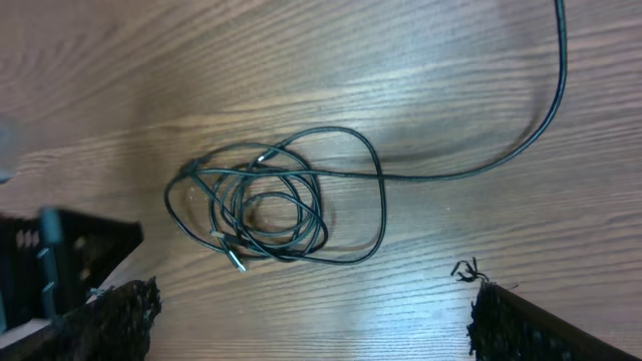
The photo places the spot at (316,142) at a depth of 0.343 m.
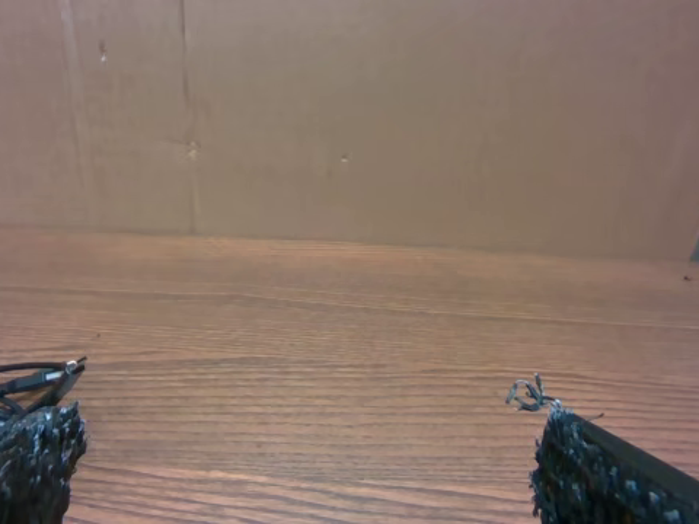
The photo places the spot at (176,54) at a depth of 0.536 m.
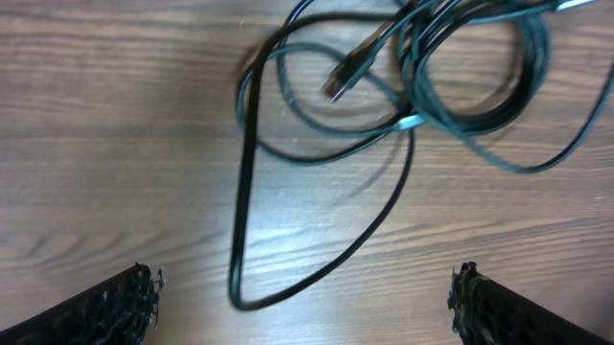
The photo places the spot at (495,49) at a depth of 0.222 m.
